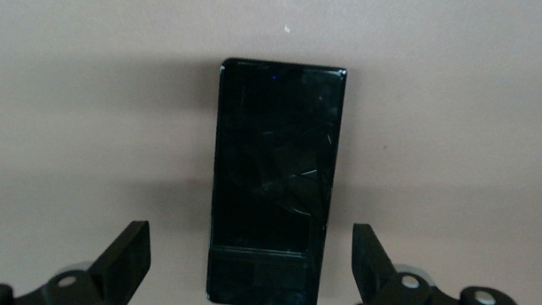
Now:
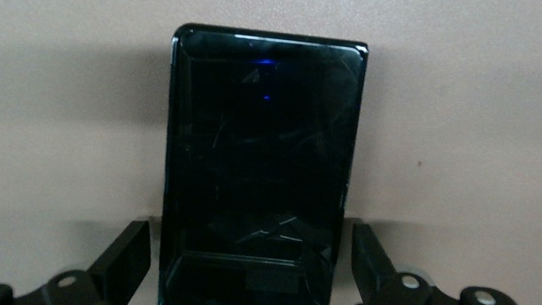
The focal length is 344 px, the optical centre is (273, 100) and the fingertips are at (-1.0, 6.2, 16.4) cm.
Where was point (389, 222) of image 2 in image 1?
[364, 189]
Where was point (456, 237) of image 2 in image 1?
[412, 198]
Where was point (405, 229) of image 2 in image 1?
[376, 194]
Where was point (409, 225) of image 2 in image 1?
[379, 191]
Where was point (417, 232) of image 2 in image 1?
[385, 196]
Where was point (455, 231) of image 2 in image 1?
[412, 195]
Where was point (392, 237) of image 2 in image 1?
[367, 199]
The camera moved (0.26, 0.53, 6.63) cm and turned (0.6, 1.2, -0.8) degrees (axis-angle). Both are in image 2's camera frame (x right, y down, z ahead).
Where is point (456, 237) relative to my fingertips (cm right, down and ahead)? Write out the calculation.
In image 1: (412, 198)
Lens distortion: small
Corrected for the turn = (412, 198) rotated by (-0.6, -1.2, 0.8) degrees = (403, 203)
Disparity in x = 403 − 456 = -53 px
Pixels from centre = 403 − 273 = 130 px
Depth = (focal length × move right − pixels from centre × move ahead) / disparity = (344 × 0.26 − 130 × 6.63) / (-53) = (89.44 − 861.9) / (-53) = -772.46 / (-53) = 14.6 cm
Right of the camera = (x − centre x) × depth / focal length = (456 − 273) × 14.6 / 344 = 7.8 cm
Down from the camera = (y − centre y) × depth / focal length = (237 − 100) × 14.6 / 344 = 5.8 cm
From the fingertips = (right, down, depth) − fingertips = (7.8, 5.8, 14.6) − (-1.0, 6.2, 16.4) = (8.8, -0.4, -1.8) cm
Between the fingers? no
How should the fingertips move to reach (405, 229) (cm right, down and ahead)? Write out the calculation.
In image 1: (376, 194)
Lens distortion: small
Corrected for the turn = (376, 194) rotated by (-0.6, -1.2, 0.8) degrees = (367, 199)
Disparity in x = 367 − 405 = -38 px
Pixels from centre = 367 − 273 = 94 px
Depth = (focal length × move right − pixels from centre × move ahead) / disparity = (344 × 0.26 − 94 × 6.63) / (-38) = (89.44 − 623.22) / (-38) = -533.78 / (-38) = 14.0 cm
Right of the camera = (x − centre x) × depth / focal length = (405 − 273) × 14.0 / 344 = 5.4 cm
Down from the camera = (y − centre y) × depth / focal length = (229 − 100) × 14.0 / 344 = 5.2 cm
From the fingertips = (right, down, depth) − fingertips = (5.4, 5.2, 14.0) − (-1.0, 6.2, 16.4) = (6.4, -1.0, -2.4) cm
Between the fingers? no
